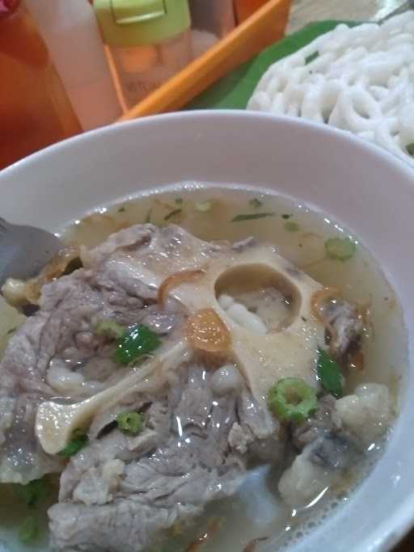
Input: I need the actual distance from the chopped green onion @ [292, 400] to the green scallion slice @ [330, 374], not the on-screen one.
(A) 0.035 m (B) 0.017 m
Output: B
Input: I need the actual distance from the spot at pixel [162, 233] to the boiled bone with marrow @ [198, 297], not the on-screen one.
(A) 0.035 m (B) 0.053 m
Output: A
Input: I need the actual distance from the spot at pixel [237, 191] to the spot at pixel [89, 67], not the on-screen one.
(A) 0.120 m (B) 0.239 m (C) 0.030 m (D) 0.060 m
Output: A
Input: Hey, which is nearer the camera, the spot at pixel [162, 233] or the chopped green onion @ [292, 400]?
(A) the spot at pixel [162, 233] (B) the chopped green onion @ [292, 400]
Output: B
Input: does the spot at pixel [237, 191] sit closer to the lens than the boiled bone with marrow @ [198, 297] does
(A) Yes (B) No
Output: B
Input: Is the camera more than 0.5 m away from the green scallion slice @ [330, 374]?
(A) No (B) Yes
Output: A
